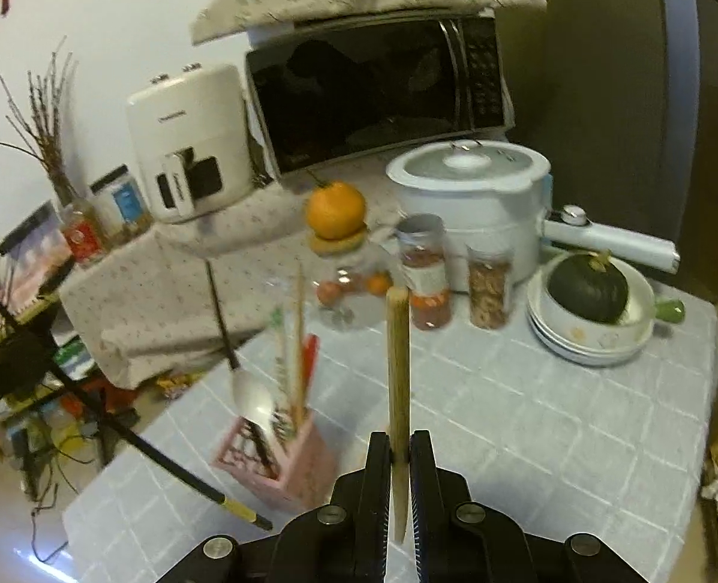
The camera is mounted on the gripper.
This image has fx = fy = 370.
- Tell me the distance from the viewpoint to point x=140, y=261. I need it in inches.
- 26.3in
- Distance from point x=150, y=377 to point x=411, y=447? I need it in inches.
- 32.7in
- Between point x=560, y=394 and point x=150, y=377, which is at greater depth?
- point x=150, y=377
